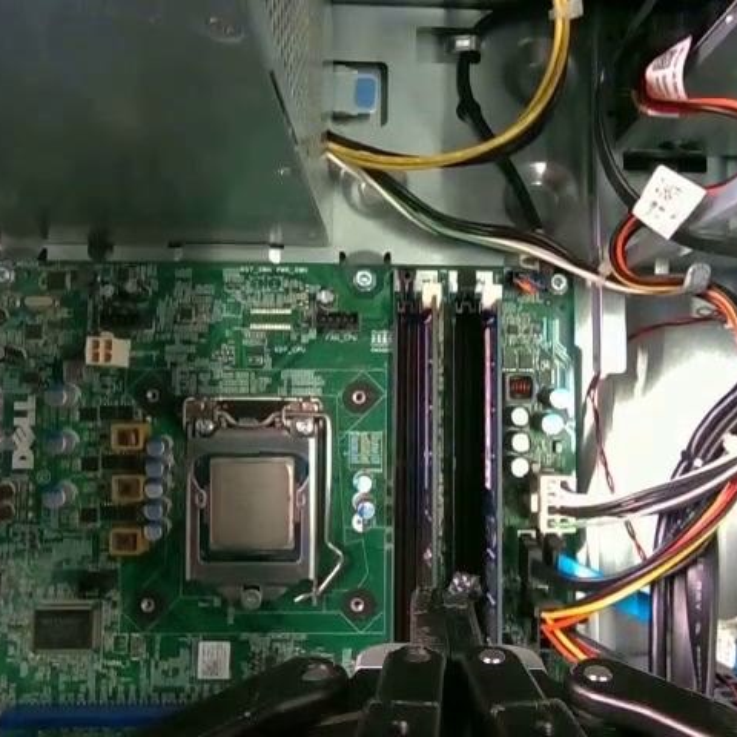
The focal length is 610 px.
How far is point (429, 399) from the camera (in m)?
0.220
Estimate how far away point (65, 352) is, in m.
0.221
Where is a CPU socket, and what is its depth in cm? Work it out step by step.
Location: (255, 467)
Edge pixels: (256, 397), (260, 588)
Size in the image = sqrt((260 - 256)^2 + (588 - 397)^2) = 191 px
True size: about 6.7 cm
Distance from the camera = focal length * true size / size in the image = 610 * 6.7 / 191 = 21.4 cm
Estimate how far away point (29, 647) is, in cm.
21.4
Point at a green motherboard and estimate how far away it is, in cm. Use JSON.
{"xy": [163, 446], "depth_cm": 21.3}
